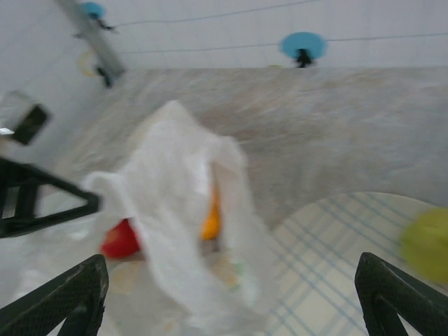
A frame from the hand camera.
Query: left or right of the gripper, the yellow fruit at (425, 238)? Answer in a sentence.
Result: That's right.
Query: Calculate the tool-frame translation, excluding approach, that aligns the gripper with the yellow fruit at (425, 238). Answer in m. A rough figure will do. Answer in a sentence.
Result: It's 0.16 m to the right and 0.07 m down in the gripper's frame.
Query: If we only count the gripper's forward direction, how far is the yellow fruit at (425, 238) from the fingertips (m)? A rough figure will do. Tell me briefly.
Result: 0.10 m in the pointing direction.
